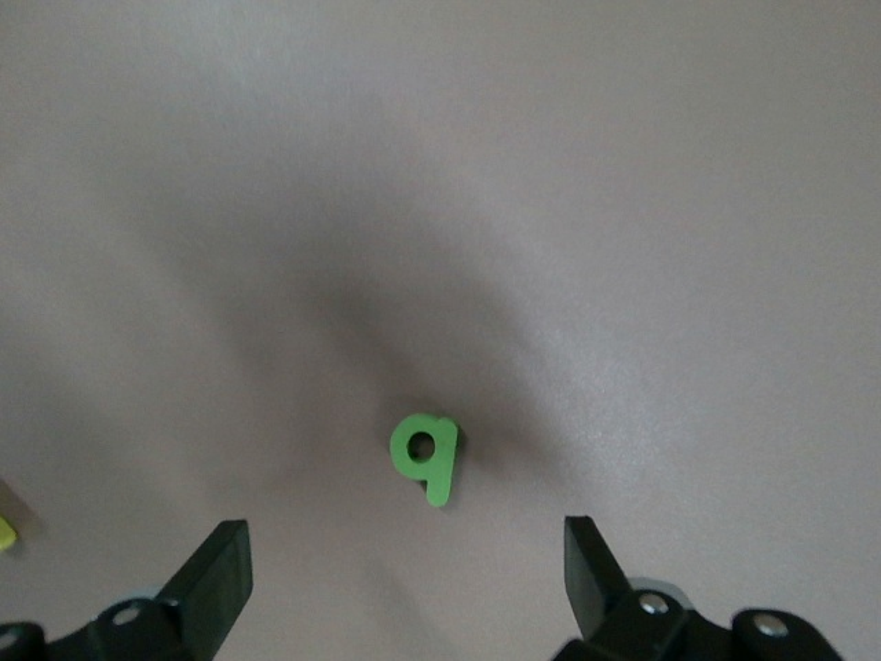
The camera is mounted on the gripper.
The green p-shaped letter is located 35 mm from the end effector's fingertips.
